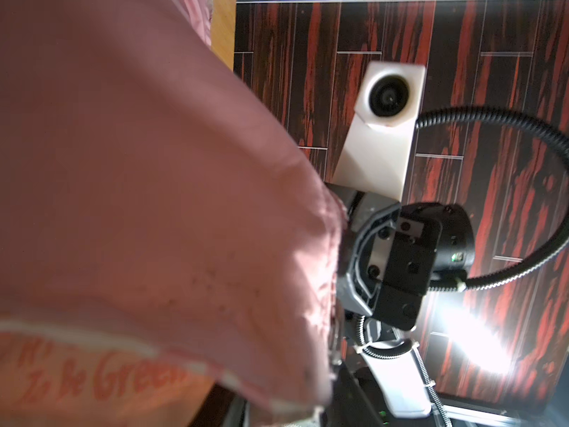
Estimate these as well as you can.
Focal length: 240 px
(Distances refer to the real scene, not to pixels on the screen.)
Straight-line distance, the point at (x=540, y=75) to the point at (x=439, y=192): 322 mm.
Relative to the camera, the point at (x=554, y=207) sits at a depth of 586 mm.
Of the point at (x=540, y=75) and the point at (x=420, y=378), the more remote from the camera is the point at (x=540, y=75).
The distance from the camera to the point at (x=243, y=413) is 65 mm.
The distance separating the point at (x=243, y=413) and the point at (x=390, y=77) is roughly 163 mm.
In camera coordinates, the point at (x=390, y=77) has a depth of 140 mm.
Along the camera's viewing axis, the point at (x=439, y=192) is 622 mm out.
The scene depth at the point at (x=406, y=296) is 144 mm.
